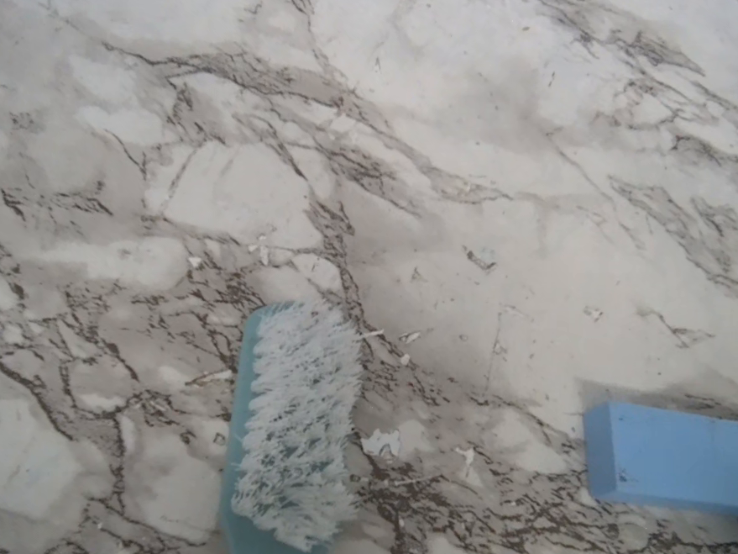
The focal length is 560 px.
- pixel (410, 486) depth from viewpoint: 17.1cm
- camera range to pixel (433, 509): 17.0cm
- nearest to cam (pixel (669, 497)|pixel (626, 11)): pixel (669, 497)
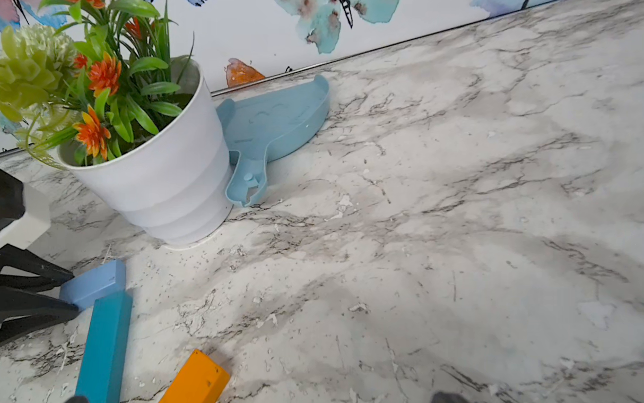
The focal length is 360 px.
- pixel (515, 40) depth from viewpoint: 40.6cm
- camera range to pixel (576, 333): 22.4cm
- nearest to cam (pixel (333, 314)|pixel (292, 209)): pixel (333, 314)
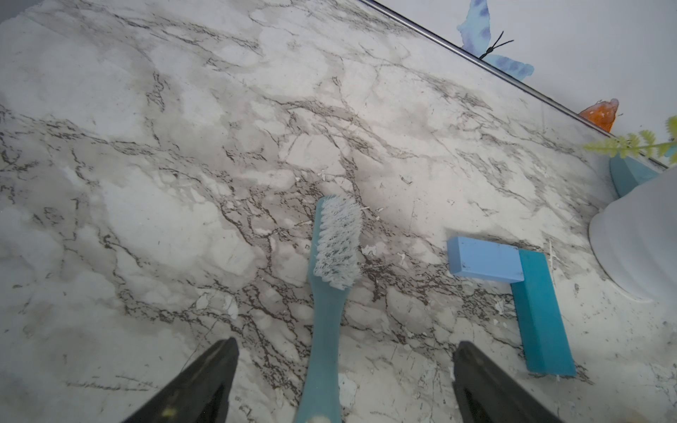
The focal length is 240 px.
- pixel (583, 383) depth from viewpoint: 19.5cm
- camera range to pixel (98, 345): 13.5cm
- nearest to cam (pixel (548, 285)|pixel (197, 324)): pixel (197, 324)
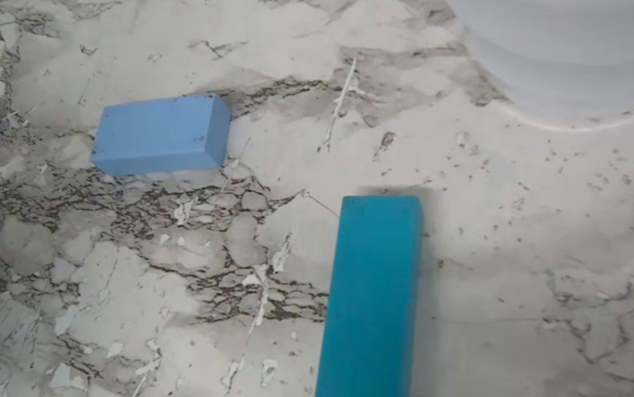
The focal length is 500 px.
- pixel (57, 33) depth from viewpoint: 31.9cm
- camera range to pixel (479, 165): 19.4cm
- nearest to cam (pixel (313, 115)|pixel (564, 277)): pixel (564, 277)
